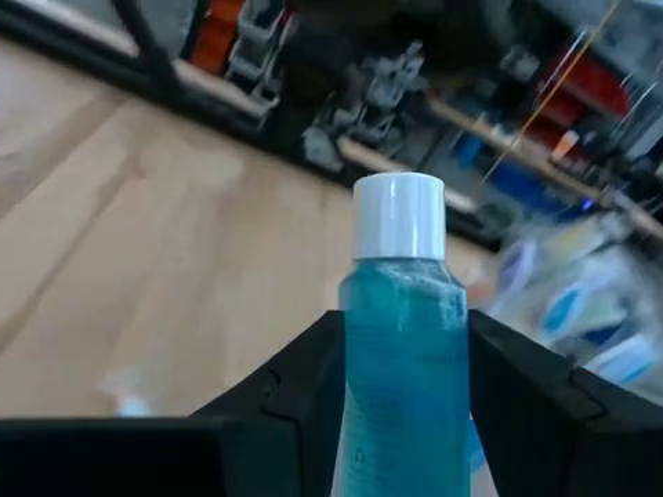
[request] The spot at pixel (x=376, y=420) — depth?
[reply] The camera is 9.5 centimeters from the spot at pixel (x=376, y=420).
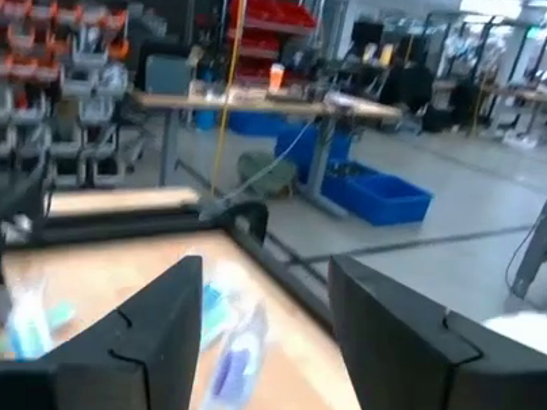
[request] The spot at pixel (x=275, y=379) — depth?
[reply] The camera is 43.2 centimeters from the spot at pixel (x=275, y=379).
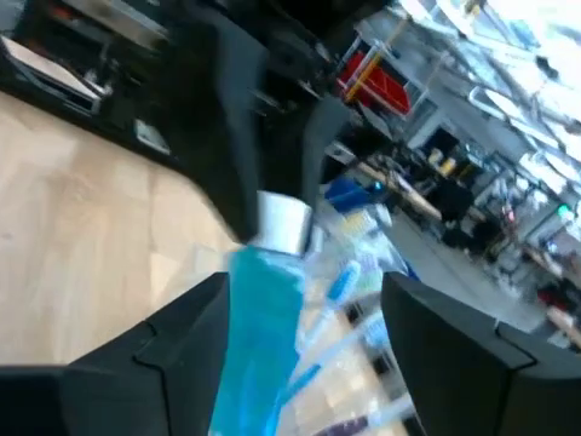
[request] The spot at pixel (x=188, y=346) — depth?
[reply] The camera is 6.7 centimeters from the spot at pixel (x=188, y=346).
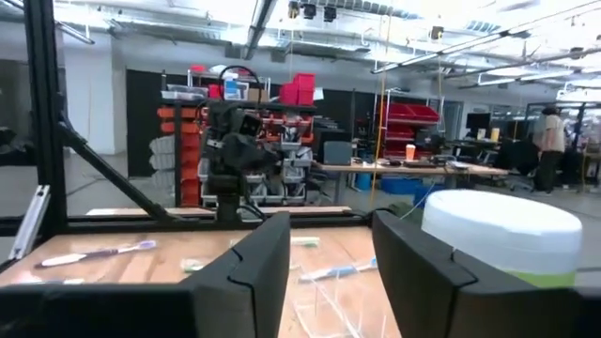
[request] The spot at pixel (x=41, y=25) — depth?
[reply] The camera is 58.4 centimeters from the spot at pixel (x=41, y=25).
